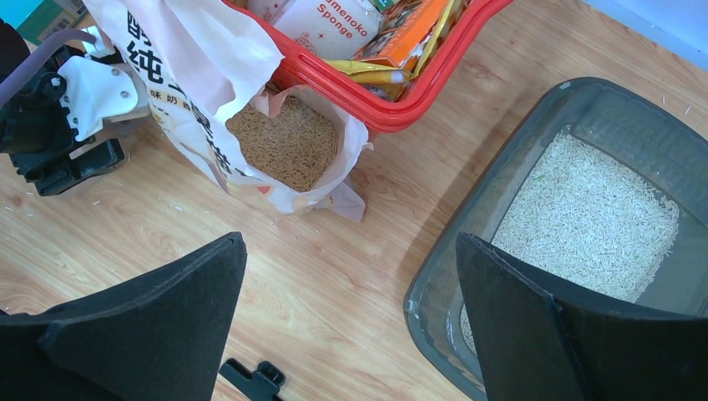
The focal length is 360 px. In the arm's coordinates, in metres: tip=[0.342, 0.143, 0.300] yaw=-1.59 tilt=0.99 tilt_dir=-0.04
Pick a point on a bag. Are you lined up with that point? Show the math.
Bag: pixel (202, 54)
Spot straight below the gripper: (341, 239)
Error right in the picture ≈ -0.075 m
Error up in the picture ≈ 0.103 m
Picture right, in the arm's axes = (cos(yaw), sin(yaw)) = (cos(-1.59), sin(-1.59)) = (-0.019, -1.000)
Picture up, in the arm's axes = (-sin(yaw), cos(yaw)) = (1.000, -0.019)
Move = error right * picture right + error up * picture up = -0.075 * (-0.019, -1.000) + 0.103 * (1.000, -0.019) = (0.104, 0.073) m
Target = tip + move = (0.342, 0.143) + (0.104, 0.073) = (0.446, 0.216) m
Distance to move = sqrt(0.104^2 + 0.073^2) = 0.127 m
Lined up (within 0.02 m)? 0.127 >= 0.02, so no
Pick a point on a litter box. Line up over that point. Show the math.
Litter box: pixel (608, 119)
Spot straight below the gripper: (341, 239)
Error right in the picture ≈ 0.279 m
Error up in the picture ≈ 0.121 m
Picture right, in the arm's axes = (cos(yaw), sin(yaw)) = (cos(-1.59), sin(-1.59)) = (-0.019, -1.000)
Picture up, in the arm's axes = (-sin(yaw), cos(yaw)) = (1.000, -0.019)
Move = error right * picture right + error up * picture up = 0.279 * (-0.019, -1.000) + 0.121 * (1.000, -0.019) = (0.116, -0.281) m
Target = tip + move = (0.342, 0.143) + (0.116, -0.281) = (0.458, -0.138) m
Distance to move = sqrt(0.116^2 + (-0.281)^2) = 0.304 m
Lined up before moving (within 0.02 m)? 0.304 >= 0.02, so no
